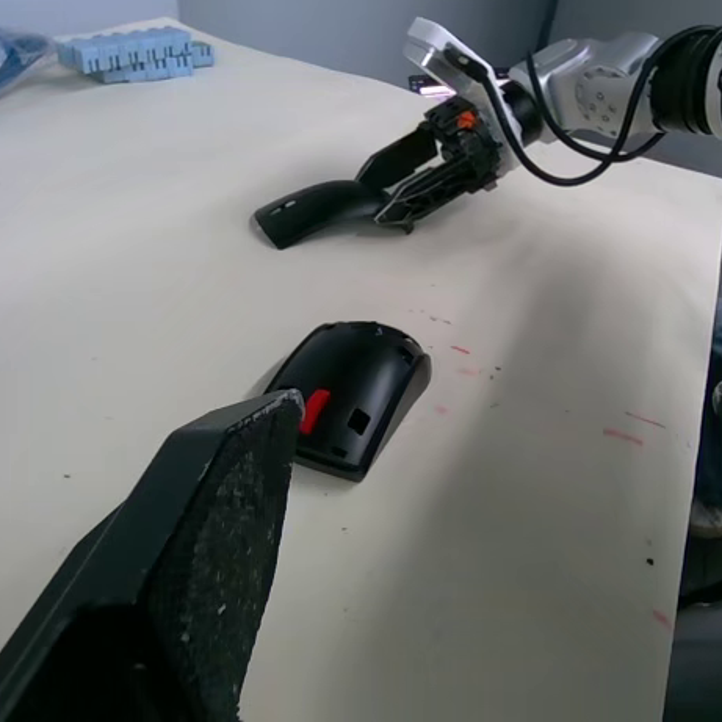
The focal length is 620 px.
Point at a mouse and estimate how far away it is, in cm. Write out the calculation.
Location: (361, 376)
Opposite edges: (291, 356), (397, 428)
Apparent span = sqrt((397 - 291)^2 + (428 - 356)^2) = 128 px
Real span ≈ 5.7 cm
Depth = focal length * real span / apparent span = 620 * 5.7 / 128 = 27.6 cm
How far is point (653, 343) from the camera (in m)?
0.379
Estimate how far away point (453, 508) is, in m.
0.252
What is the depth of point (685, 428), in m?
0.318
